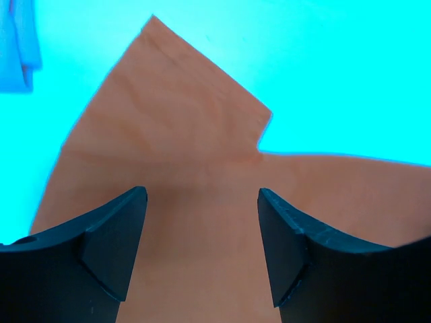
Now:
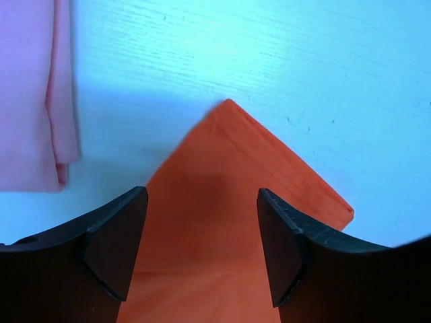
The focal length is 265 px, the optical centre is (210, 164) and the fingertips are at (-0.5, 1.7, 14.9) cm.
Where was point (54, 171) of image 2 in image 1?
[21, 73]
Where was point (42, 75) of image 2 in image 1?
out of view
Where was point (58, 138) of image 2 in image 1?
[21, 36]
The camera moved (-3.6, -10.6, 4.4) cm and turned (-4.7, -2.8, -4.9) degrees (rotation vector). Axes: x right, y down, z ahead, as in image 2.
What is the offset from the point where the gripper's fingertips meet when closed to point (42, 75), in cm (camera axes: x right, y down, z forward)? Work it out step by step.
Match in image 1: out of view, so can't triangulate
Depth ≈ 13.8 cm
Right of the camera = (x - centre x) × depth / focal length = (42 - 210) × 13.8 / 265 = -8.7 cm
Down from the camera = (y - centre y) × depth / focal length = (75 - 164) × 13.8 / 265 = -4.6 cm
From the fingertips = (right, down, depth) - fingertips = (-8.7, -4.6, 13.8) - (-0.5, 1.7, 14.9) = (-8.2, -6.3, -1.1) cm
Is that point where the fingertips would close? no
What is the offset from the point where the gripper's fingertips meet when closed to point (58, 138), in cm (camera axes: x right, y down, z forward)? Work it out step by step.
Match in image 1: (21, 36)
Lens distortion: small
Corrected for the turn = (21, 36) rotated by (4.7, 2.8, 4.9) degrees = (44, -3)
Parallax in y = -3 - 138 = -141 px
Pixels from centre = -3 - 164 = -167 px
Depth = (focal length × move down - pixels from centre × move ahead) / parallax = (265 × (-10.6) - (-167) × 4.4) / (-141) = (-2809 - (-734.8)) / (-141) = -2074.2 / (-141) = 14.7 cm
Right of the camera = (x - centre x) × depth / focal length = (58 - 210) × 14.7 / 265 = -8.4 cm
Down from the camera = (y - centre y) × depth / focal length = (138 - 164) × 14.7 / 265 = -1.4 cm
From the fingertips = (right, down, depth) - fingertips = (-8.4, -1.4, 14.7) - (-0.5, 1.7, 14.9) = (-7.9, -3.1, -0.2) cm
Is that point where the fingertips would close? no
